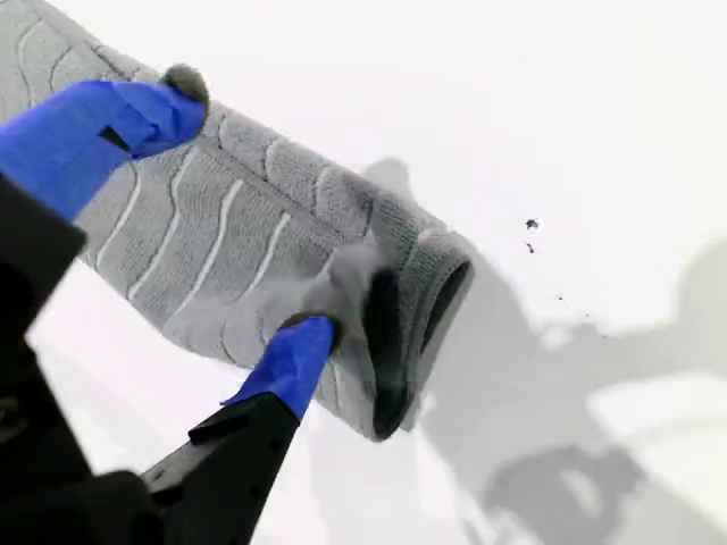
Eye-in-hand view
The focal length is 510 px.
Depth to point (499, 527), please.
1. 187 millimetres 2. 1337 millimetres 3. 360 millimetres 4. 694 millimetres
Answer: 1. 187 millimetres
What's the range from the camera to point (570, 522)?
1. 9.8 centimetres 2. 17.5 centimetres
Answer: 2. 17.5 centimetres
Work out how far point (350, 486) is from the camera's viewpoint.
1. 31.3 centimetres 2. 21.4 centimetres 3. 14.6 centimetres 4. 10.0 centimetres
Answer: 2. 21.4 centimetres
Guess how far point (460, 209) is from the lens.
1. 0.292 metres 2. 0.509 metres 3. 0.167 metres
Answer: 3. 0.167 metres
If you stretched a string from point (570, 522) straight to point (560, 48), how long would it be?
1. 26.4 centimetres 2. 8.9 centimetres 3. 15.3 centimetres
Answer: 3. 15.3 centimetres
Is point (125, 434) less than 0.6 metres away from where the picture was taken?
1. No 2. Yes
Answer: 2. Yes
